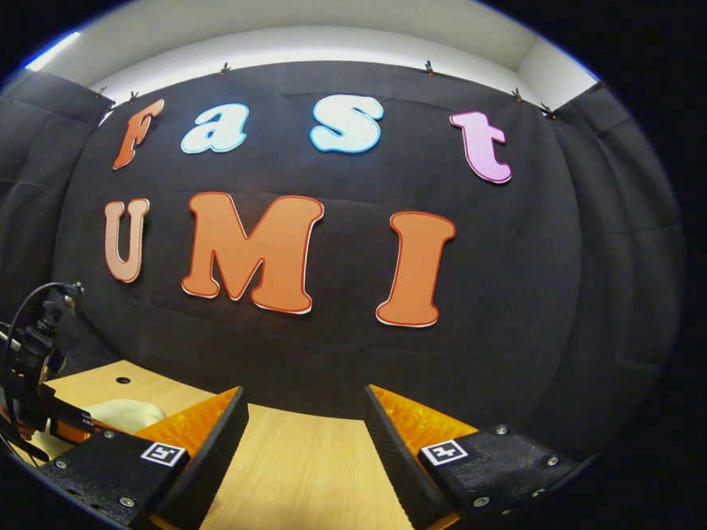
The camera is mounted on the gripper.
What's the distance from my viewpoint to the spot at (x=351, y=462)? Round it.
Looks like 0.41 metres.
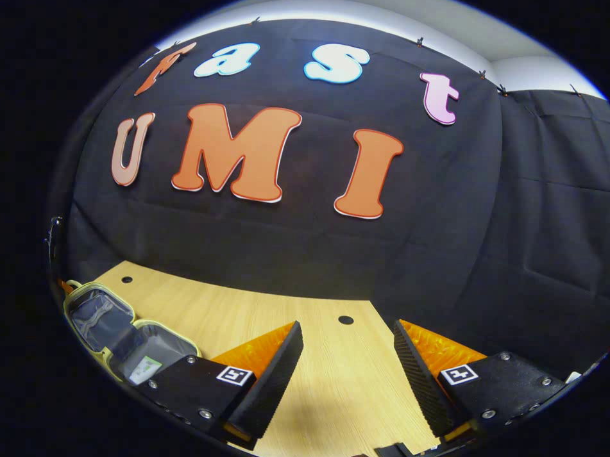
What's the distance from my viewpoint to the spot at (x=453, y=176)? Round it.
Looks like 0.53 metres.
